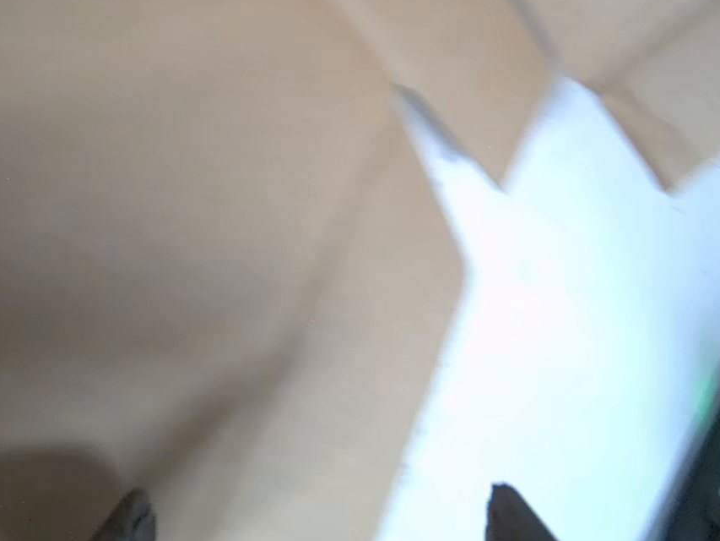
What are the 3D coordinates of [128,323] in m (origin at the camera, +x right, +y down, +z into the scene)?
(-0.045, 0.009, 0.109)

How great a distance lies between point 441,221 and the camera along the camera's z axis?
0.586ft

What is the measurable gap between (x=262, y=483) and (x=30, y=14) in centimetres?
10.3

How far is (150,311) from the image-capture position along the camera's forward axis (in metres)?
0.112

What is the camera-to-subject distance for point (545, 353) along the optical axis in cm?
23.3

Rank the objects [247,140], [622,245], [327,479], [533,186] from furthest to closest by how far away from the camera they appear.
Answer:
[622,245] > [533,186] > [327,479] > [247,140]

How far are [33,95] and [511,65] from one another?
6.41 inches

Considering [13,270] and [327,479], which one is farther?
[327,479]

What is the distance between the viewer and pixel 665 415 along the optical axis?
0.333 m

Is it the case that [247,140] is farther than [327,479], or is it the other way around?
[327,479]

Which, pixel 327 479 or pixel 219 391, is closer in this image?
pixel 219 391

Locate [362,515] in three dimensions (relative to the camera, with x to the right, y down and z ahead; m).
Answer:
(0.000, 0.059, 0.162)

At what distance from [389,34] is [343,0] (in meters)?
0.019

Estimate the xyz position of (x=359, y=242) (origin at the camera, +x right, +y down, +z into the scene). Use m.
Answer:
(-0.001, -0.008, 0.152)

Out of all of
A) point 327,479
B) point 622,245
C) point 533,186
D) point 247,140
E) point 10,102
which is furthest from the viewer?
point 622,245

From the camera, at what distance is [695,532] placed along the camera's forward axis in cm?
34.5

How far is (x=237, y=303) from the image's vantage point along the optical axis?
127 mm

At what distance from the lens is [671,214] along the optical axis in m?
0.333

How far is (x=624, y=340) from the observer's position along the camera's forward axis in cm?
28.9

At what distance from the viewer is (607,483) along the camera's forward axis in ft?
0.918

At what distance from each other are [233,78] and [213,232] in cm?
3.2

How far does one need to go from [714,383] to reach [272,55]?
15.09 inches
